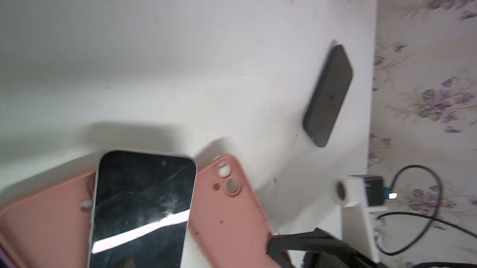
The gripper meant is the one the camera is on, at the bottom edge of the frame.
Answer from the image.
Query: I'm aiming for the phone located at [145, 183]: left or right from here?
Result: Hmm, left.
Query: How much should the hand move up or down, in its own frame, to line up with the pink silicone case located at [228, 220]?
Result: You'd move 6.3cm down.
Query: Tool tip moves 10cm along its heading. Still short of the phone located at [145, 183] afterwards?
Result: no
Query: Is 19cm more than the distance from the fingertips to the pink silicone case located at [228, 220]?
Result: yes
